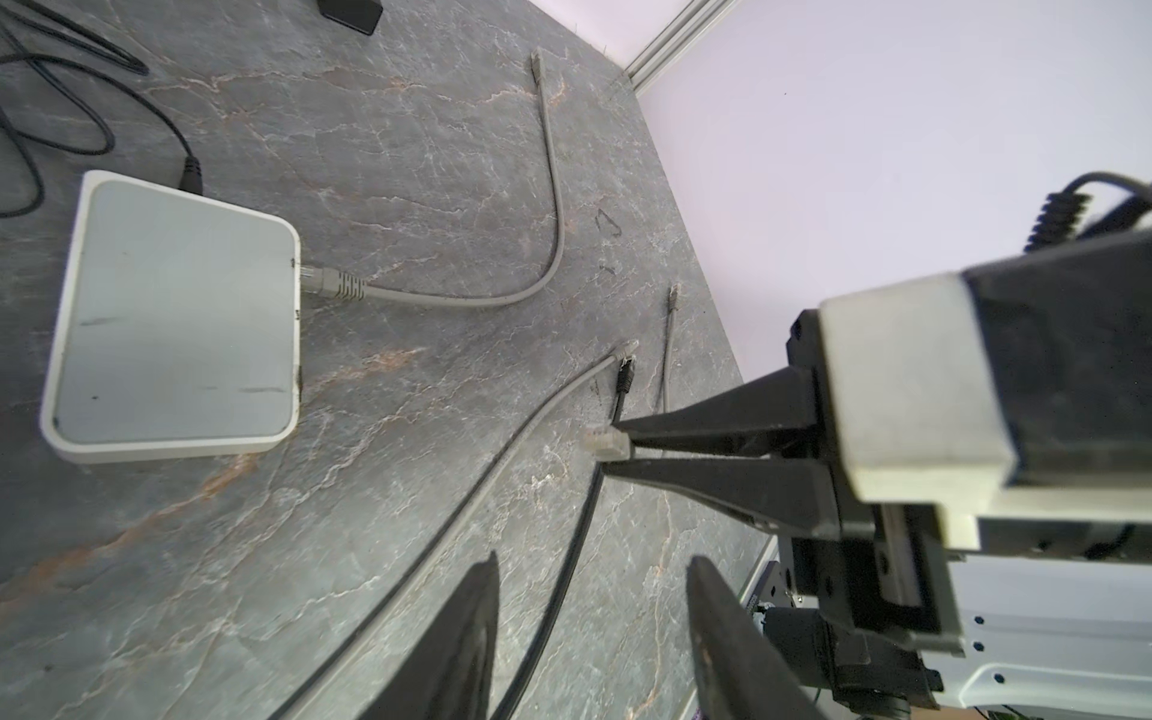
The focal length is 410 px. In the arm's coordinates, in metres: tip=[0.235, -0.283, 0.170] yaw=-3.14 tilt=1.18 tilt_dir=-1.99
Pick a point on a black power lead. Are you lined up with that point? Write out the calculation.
Black power lead: pixel (534, 653)
Going straight down, the gripper lands at: (339, 602)
Offset right in the image ≈ 0.116 m
Offset up in the image ≈ -0.024 m
Image right, in the arm's axes = (cos(yaw), sin(yaw)) = (cos(-3.14), sin(-3.14)) = (-1.000, -0.002)
Image up, in the arm's axes = (-sin(yaw), cos(yaw)) = (0.002, -1.000)
Move = offset right × image right + offset up × image up = 0.116 × (-1.000, -0.002) + (-0.024) × (0.002, -1.000) = (-0.116, 0.024) m
Target = tip + move = (0.235, -0.283) + (-0.116, 0.024) = (0.119, -0.259) m
Length of the move = √((-0.116)² + 0.024²) = 0.118 m
Lined up (within 0.02 m)? 0.118 ≥ 0.02, so no
